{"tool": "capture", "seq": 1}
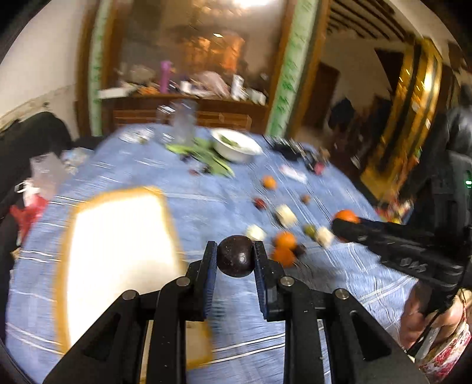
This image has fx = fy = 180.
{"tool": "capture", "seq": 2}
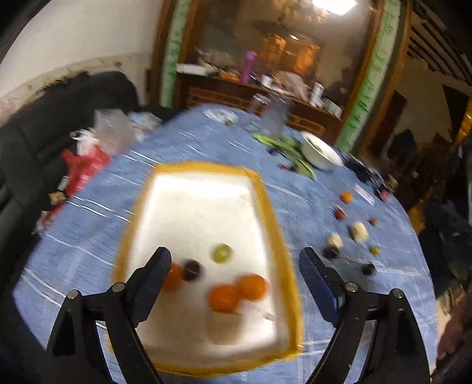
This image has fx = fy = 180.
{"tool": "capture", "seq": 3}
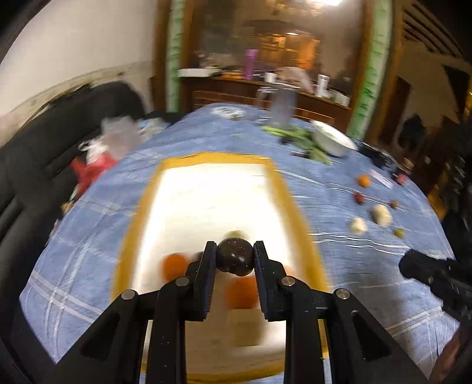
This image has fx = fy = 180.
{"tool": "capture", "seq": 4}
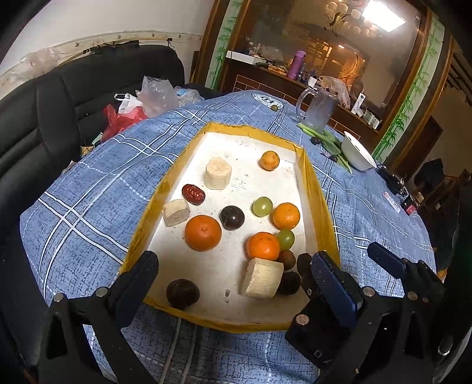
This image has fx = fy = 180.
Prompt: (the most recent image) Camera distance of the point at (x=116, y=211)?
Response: about 6.7 inches

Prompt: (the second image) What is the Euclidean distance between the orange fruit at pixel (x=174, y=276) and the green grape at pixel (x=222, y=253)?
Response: about 2.7 inches

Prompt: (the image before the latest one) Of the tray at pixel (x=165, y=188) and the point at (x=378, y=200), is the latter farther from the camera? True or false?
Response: true

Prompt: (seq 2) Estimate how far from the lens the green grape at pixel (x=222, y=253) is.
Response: about 8.7 inches

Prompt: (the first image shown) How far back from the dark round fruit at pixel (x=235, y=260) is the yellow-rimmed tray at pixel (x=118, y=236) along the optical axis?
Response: about 5.9 inches

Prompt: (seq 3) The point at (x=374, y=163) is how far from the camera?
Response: about 19.0 inches

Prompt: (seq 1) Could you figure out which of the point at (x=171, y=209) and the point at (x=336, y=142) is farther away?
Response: the point at (x=336, y=142)

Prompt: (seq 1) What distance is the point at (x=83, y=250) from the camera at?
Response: about 8.5 inches

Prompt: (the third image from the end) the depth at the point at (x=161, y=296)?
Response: about 6.9 inches

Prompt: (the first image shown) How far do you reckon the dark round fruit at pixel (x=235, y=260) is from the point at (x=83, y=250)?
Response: about 11.0 inches

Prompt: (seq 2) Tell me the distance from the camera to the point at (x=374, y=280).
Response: about 9.7 inches

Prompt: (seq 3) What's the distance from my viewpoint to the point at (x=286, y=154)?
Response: about 16.2 inches

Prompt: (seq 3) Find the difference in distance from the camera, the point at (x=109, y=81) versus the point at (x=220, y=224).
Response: about 25.0 inches

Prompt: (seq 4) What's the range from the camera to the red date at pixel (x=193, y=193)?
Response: about 8.1 inches

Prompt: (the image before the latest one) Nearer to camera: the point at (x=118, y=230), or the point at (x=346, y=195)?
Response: the point at (x=118, y=230)

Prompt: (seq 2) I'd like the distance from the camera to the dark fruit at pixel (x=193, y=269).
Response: about 7.6 inches

